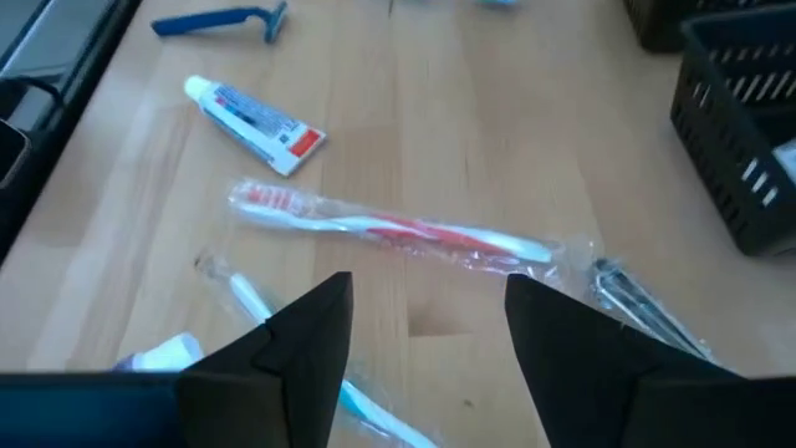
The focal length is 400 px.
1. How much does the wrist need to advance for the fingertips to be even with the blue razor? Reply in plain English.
0.249 metres ahead.
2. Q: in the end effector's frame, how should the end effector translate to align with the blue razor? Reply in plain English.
You'd go 0.147 metres to the left and 0.092 metres up.
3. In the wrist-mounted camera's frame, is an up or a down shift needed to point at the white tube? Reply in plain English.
I'd say up.
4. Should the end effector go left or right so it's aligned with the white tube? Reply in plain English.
Left, as far as I can tell.
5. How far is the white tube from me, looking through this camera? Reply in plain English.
Maybe 0.245 metres.
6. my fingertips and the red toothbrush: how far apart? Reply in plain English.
roughly 0.089 metres
